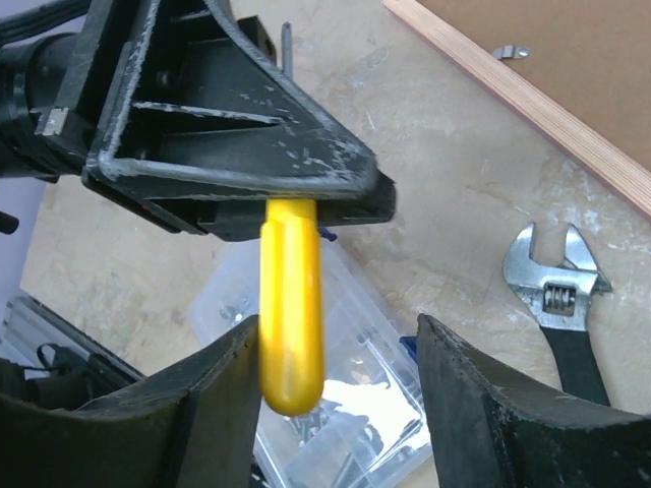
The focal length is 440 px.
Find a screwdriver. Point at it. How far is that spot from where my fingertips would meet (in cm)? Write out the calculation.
Where the fingertips would meet: pixel (341, 328), depth ≈ 14.8 cm
Screwdriver: pixel (292, 317), depth ≈ 12.3 cm
Ahead = object depth - fingertip depth = 12.3 - 14.8 = -2.5 cm
Right of the fingertips ≈ -1.3 cm
Down from the fingertips ≈ -0.7 cm
Distance = √(ahead² + right² + down²) = √((-2.5)² + (-1.3)² + (-0.7)²) = 2.9 cm
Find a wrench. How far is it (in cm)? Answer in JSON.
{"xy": [555, 290], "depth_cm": 23.9}
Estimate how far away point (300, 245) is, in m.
0.13
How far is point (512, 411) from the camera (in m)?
0.07
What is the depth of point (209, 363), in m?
0.10
